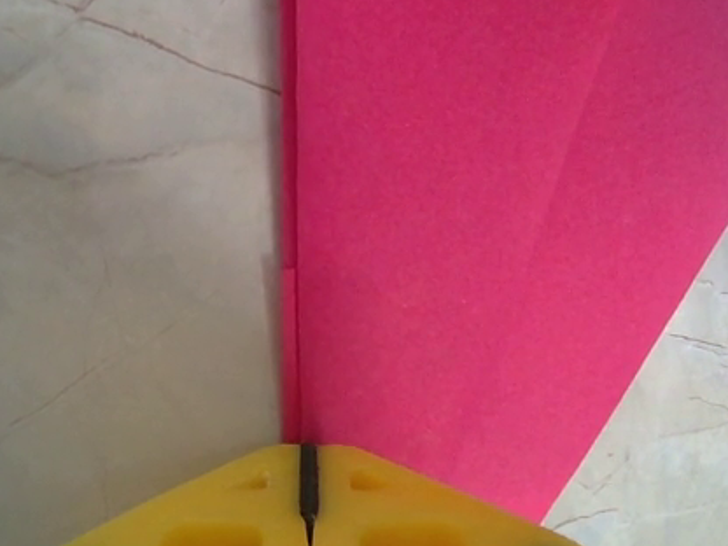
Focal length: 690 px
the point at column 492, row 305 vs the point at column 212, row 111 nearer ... the point at column 212, row 111
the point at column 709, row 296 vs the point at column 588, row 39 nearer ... the point at column 588, row 39
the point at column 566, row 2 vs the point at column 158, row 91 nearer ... the point at column 158, row 91
